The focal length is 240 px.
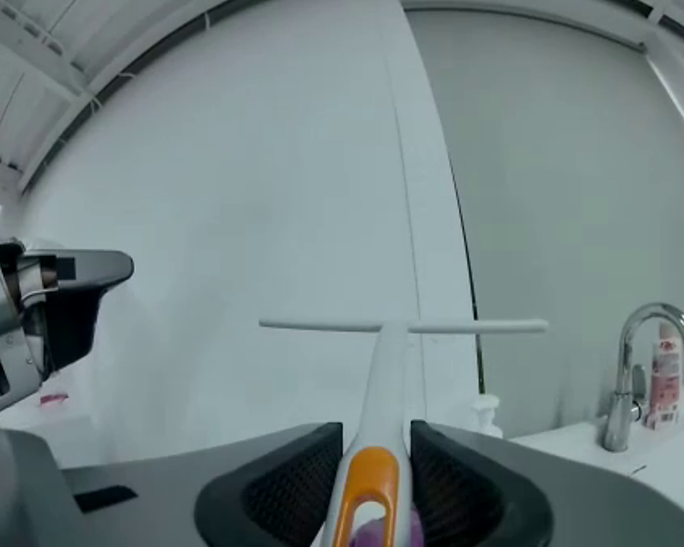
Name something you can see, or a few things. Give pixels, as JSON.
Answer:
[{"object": "handle", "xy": [364, 518]}, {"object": "thin white T-shaped blade", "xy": [401, 329]}]

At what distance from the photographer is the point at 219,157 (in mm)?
602

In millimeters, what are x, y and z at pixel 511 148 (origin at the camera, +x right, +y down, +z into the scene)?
(479, -383, 578)

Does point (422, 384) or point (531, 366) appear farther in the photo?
point (531, 366)

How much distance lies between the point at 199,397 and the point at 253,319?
0.223 m

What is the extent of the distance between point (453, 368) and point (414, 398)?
3.31 inches

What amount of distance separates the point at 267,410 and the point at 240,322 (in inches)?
7.03

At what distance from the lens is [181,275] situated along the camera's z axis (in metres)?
0.544

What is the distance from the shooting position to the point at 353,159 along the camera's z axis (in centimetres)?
49.4

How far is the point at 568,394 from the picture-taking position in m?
0.390

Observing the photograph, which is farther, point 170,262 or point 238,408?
point 170,262

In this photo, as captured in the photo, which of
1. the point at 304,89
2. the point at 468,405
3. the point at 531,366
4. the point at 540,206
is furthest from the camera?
the point at 304,89

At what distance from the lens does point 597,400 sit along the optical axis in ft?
1.187

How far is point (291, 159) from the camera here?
0.534 m

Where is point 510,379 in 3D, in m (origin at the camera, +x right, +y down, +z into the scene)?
(0.380, 0.238, 0.442)

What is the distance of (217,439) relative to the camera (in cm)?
43.4

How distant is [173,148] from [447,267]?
0.866m

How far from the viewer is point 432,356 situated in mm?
370
